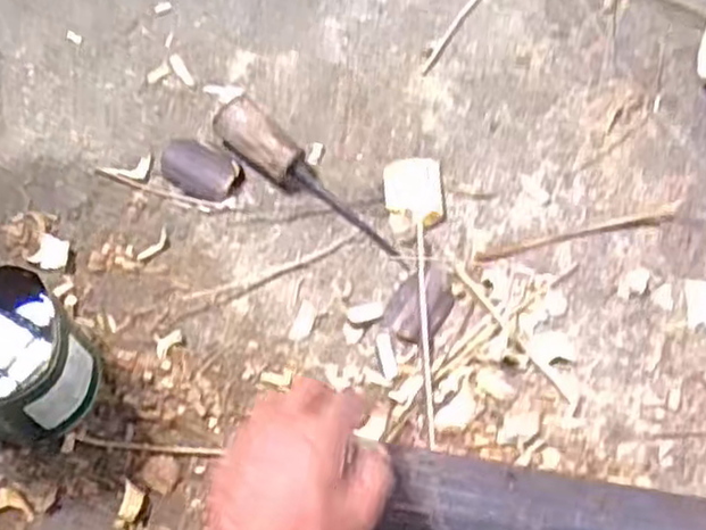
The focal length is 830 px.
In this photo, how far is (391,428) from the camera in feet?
2.104

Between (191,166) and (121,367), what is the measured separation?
0.191 meters

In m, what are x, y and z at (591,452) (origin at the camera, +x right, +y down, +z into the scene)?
(0.183, 0.144, 0.643)

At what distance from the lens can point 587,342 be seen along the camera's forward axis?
0.682 m

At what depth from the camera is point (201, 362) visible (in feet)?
2.164

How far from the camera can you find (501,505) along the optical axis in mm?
549

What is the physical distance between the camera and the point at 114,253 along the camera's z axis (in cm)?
69.6

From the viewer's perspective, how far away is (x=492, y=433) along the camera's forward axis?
645 millimetres

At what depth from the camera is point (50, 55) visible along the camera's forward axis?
30.66 inches

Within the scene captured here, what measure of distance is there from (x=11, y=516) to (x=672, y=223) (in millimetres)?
589

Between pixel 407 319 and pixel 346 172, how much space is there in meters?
0.151

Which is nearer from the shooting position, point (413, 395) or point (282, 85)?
point (413, 395)

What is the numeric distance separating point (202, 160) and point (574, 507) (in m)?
0.420

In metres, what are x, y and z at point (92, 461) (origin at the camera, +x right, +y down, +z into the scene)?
(-0.196, 0.148, 0.618)

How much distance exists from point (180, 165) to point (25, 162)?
0.136m

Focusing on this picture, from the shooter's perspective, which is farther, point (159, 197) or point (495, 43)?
point (495, 43)

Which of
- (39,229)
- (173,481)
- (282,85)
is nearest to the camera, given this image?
(173,481)

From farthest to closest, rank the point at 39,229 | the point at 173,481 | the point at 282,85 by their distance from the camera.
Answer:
the point at 282,85
the point at 39,229
the point at 173,481

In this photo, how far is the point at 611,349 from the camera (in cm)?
68.1

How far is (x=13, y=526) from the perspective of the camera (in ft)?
1.975

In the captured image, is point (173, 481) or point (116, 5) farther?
point (116, 5)

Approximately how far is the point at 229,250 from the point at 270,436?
258 millimetres

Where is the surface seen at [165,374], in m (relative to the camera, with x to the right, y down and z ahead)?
(-0.149, 0.087, 0.652)
